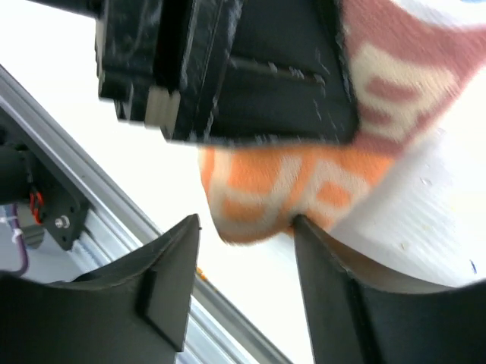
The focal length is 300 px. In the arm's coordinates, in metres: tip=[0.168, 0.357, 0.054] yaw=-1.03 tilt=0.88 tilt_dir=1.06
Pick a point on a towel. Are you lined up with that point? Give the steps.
Towel: pixel (415, 51)
Where the gripper would land, going straight down: (246, 222)
Gap right in the picture: about 0.070 m
Gap up in the picture: about 0.074 m
Picture right, in the arm's axes = (cos(yaw), sin(yaw)) = (cos(-1.03), sin(-1.03)) = (0.515, -0.857)
Picture up, in the arm's axes = (-sin(yaw), cos(yaw)) = (0.857, 0.515)
Move = gap right * picture right + gap up * picture up = 0.070 * (0.515, -0.857) + 0.074 * (0.857, 0.515) = (0.099, -0.022) m
Goal = tip + move = (0.168, 0.357) + (0.099, -0.022) = (0.267, 0.335) m
Length of the move = sqrt(0.099^2 + (-0.022)^2) = 0.101 m
Lined up (within 0.02 m)? 0.101 >= 0.02, so no
